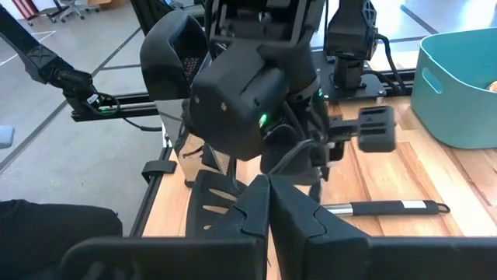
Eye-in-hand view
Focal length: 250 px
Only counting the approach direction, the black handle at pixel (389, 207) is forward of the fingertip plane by 18.2cm.
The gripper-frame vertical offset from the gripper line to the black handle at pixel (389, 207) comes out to 14.2cm down.
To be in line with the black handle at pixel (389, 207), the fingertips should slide 17.7cm right.
